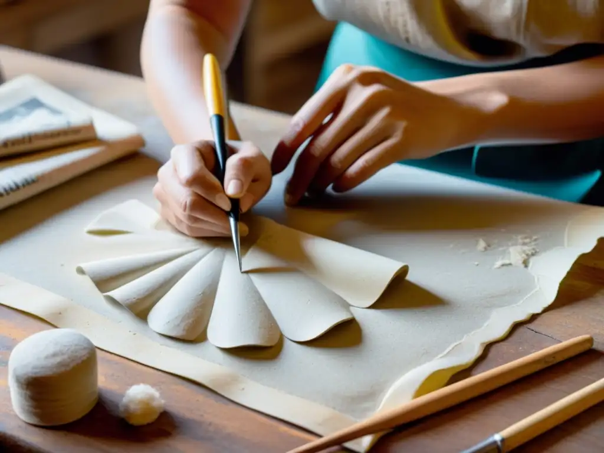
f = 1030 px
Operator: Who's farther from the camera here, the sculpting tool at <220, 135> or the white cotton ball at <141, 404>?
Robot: the sculpting tool
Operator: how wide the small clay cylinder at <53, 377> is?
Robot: I'd estimate 2.4 in.
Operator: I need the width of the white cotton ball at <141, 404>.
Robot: roughly 1.1 in
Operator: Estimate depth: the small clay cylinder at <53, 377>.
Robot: Its depth is about 25.1 in.
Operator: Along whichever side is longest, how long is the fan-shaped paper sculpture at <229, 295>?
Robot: around 8.9 in
